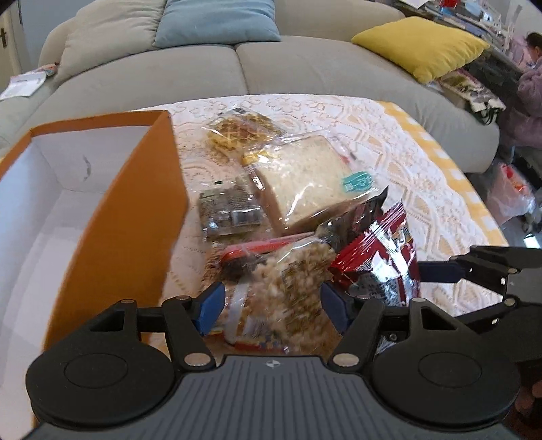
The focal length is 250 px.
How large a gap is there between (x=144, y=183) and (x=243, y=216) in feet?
0.33

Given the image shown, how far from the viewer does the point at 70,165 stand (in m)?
0.22

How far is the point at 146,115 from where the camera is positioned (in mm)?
180

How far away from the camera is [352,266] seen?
144 mm

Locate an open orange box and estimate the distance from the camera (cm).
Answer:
(136, 210), 15.1 cm

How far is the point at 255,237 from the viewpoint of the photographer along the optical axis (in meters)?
0.24

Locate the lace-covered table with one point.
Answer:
(400, 159)

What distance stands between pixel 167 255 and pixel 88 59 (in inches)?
34.91

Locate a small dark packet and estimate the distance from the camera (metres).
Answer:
(230, 210), 0.236 metres

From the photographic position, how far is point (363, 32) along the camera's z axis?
76.0 centimetres

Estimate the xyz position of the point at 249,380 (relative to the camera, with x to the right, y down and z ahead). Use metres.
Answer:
(-0.006, 0.038, 0.053)

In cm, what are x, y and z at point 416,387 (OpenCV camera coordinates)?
(3.4, 3.9, 4.4)

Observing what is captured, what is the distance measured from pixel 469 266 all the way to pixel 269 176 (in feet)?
0.66

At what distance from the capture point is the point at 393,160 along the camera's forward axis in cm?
34.7

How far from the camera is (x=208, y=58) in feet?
1.89

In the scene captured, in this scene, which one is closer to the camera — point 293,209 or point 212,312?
point 212,312

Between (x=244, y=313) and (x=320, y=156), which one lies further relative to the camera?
(x=320, y=156)

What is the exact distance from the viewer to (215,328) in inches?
6.53

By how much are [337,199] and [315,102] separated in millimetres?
287

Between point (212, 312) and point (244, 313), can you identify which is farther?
point (244, 313)
